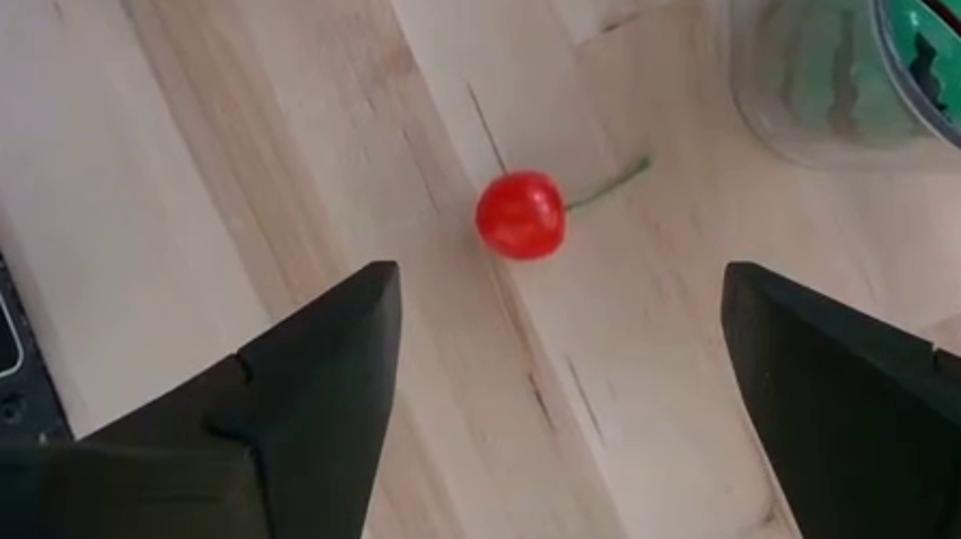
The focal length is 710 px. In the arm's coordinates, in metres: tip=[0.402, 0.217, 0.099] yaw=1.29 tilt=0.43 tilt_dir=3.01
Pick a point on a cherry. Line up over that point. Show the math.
Cherry: pixel (522, 214)
Where the gripper would land: (574, 256)
Gap right in the image ~ -0.015 m
Gap up in the image ~ 0.012 m
Image right, in the arm's axes = (cos(yaw), sin(yaw)) = (cos(1.29), sin(1.29)) = (0.277, 0.961)
Image up, in the arm's axes = (-sin(yaw), cos(yaw)) = (-0.961, 0.277)
Move = gap right * image right + gap up * image up = -0.015 * (0.277, 0.961) + 0.012 * (-0.961, 0.277) = (-0.016, -0.011) m
Goal = tip + move = (0.402, 0.217) + (-0.016, -0.011) = (0.386, 0.206) m
Distance to move = sqrt((-0.016)**2 + (-0.011)**2) = 0.019 m
Lined up to begin with (within 0.02 m)? 0.019 < 0.02, so yes
